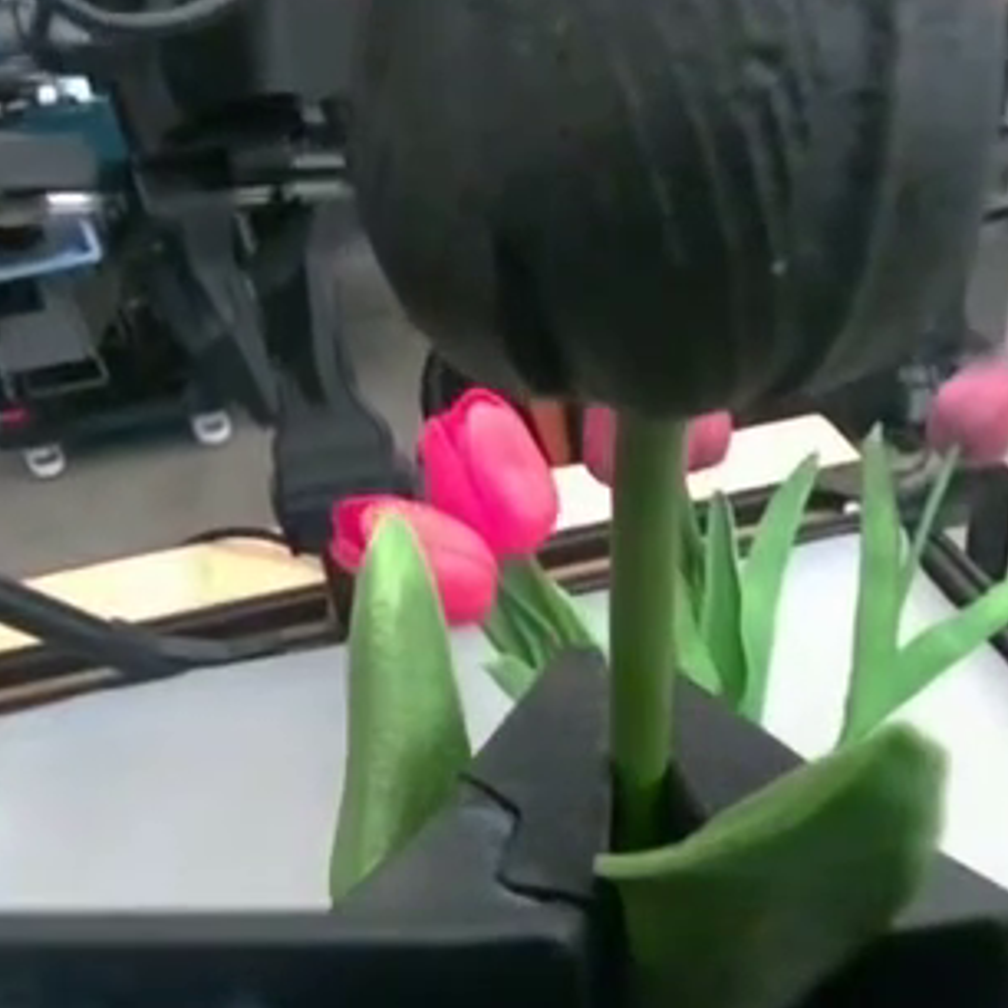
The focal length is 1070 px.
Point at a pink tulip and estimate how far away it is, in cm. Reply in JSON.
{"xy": [485, 466], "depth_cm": 28.6}
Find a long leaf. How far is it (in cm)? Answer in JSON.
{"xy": [772, 548], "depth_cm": 35.8}
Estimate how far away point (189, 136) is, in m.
0.341
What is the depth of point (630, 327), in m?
0.070
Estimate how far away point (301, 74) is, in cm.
33.2
